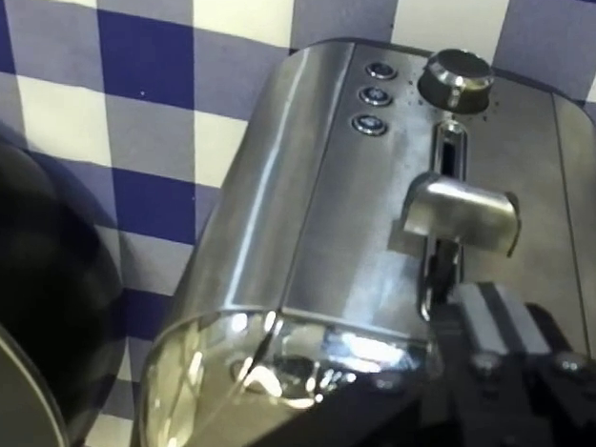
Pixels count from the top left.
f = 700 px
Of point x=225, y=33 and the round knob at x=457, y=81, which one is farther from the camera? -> Point x=225, y=33.
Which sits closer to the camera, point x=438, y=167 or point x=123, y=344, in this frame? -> Point x=438, y=167.
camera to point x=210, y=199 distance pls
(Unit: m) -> Around 0.376 metres.
